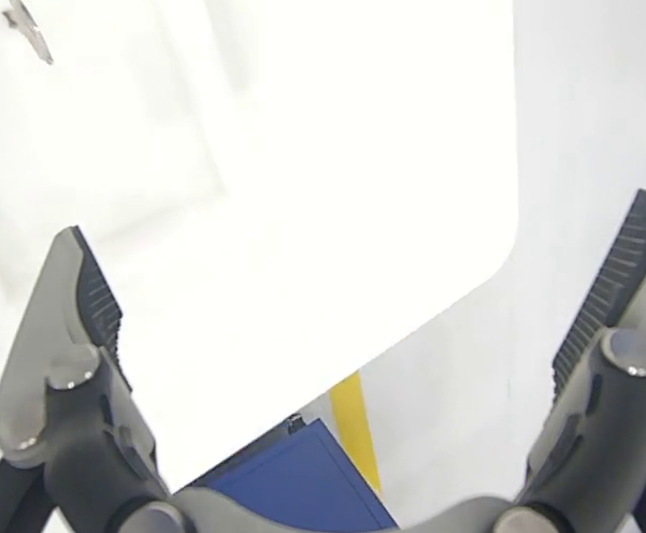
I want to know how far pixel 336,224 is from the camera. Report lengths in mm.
It's 404 mm away.
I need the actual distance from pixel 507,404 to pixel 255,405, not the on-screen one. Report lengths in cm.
I'd say 200.8 cm.
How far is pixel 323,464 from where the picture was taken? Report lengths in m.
Depth: 1.270 m.
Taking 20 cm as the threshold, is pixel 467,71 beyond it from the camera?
Yes
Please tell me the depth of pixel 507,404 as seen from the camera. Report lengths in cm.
It's 221.2 cm away.
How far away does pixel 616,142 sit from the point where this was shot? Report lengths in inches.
Its depth is about 69.0 in.
